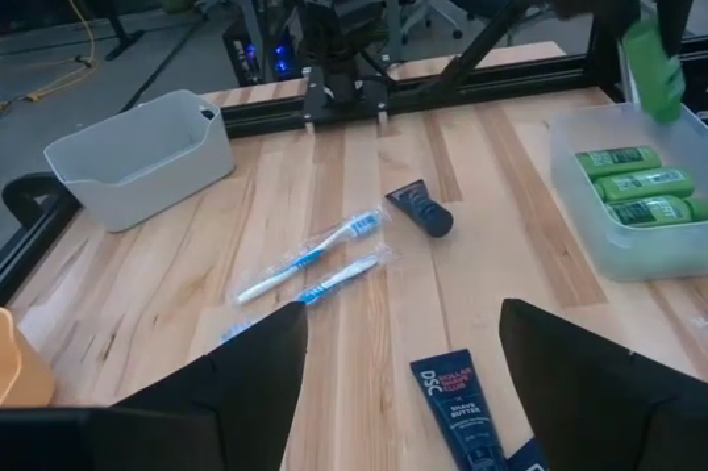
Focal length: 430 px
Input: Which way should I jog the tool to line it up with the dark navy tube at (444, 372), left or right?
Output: right
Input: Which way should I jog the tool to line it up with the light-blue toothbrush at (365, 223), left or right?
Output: left
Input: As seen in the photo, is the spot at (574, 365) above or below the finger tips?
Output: below
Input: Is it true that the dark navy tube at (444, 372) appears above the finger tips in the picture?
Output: no
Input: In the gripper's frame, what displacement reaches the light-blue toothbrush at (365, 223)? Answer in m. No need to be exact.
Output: 0.02 meters left; 0.08 meters down; 0.33 meters forward
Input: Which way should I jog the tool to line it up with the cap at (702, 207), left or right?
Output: right
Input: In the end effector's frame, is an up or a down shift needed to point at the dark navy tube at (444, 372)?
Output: down
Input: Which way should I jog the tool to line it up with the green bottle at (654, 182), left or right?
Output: right
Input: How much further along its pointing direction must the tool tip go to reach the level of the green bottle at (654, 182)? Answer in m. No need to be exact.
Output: 0.29 meters
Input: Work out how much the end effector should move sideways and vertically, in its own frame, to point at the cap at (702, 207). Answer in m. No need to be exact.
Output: 0.28 meters right; 0.05 meters down
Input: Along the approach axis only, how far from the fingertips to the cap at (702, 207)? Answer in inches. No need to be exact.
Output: 10 inches
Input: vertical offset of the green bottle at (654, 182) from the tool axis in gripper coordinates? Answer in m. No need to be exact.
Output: 0.03 meters down
